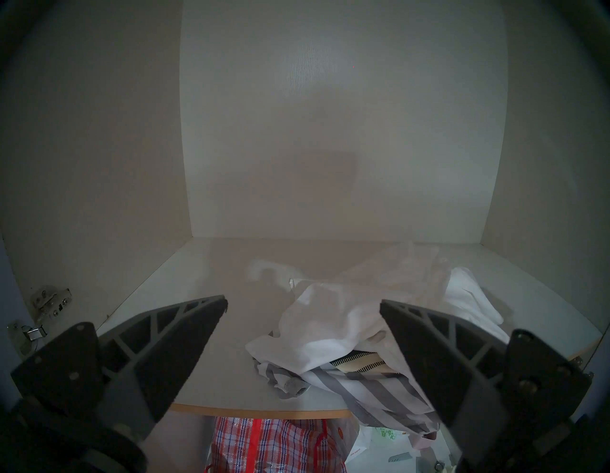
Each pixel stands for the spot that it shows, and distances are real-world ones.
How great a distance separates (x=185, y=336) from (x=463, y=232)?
2.868 ft

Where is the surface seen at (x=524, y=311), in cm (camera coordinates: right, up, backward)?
(44.5, -15.2, -38.3)

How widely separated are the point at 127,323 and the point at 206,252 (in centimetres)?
57.6

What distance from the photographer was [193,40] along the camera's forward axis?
513 millimetres

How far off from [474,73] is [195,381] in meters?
0.953

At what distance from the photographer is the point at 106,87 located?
11.83 inches

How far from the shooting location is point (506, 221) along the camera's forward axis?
0.628m

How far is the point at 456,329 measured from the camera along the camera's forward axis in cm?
7.2

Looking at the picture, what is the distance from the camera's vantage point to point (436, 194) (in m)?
0.682

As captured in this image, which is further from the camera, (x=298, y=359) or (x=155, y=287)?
(x=155, y=287)

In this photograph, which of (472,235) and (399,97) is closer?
(399,97)

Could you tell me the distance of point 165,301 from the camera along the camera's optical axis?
40.7 cm

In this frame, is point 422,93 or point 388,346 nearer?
point 388,346

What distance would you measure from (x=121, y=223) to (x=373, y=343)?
0.460m

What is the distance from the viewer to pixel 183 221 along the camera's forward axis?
25.12 inches

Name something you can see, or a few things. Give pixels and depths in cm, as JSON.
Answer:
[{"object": "top white shirt", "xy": [332, 327], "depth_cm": 28.3}]

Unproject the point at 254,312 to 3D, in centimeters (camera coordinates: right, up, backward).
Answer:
(-8.2, -13.3, -39.0)

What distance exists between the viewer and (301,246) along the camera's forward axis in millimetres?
669
